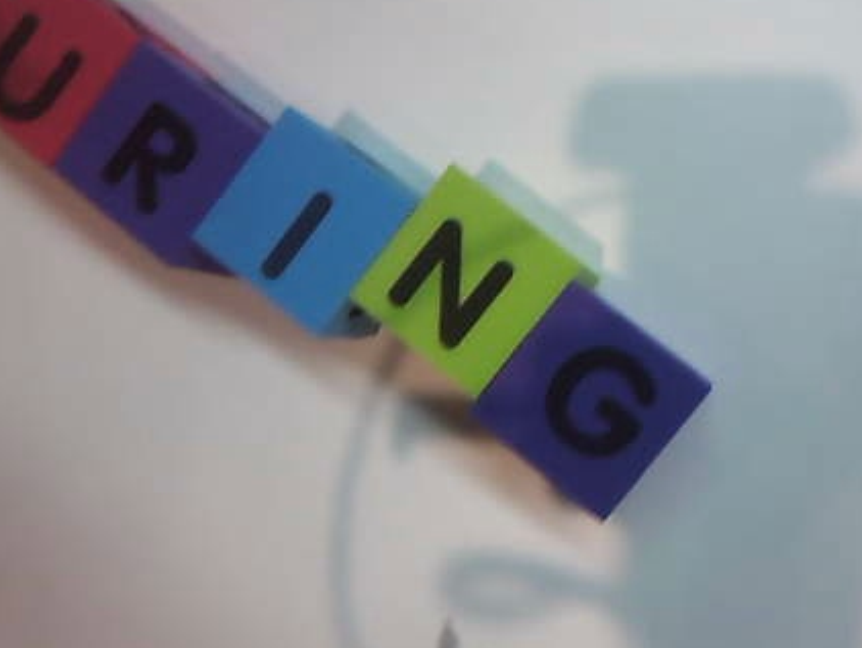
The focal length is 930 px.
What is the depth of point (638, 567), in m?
0.308
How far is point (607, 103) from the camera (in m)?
0.312
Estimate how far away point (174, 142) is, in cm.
28.1
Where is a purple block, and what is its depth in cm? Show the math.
Position in the image: (593, 395)
Edges: (522, 345), (657, 454)
Size in the image = √((657 − 522)² + (454 − 345)²) = 174 px
True size ≈ 4.9 cm
Depth = focal length × true size ÷ size in the image = 930 × 4.9 ÷ 174 = 26.2 cm
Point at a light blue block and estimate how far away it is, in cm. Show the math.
Position in the image: (307, 215)
Edges: (270, 294), (369, 159)
Size in the image = √((369 − 270)² + (294 − 159)²) = 167 px
True size ≈ 5.0 cm
Depth = focal length × true size ÷ size in the image = 930 × 5.0 ÷ 167 = 27.8 cm
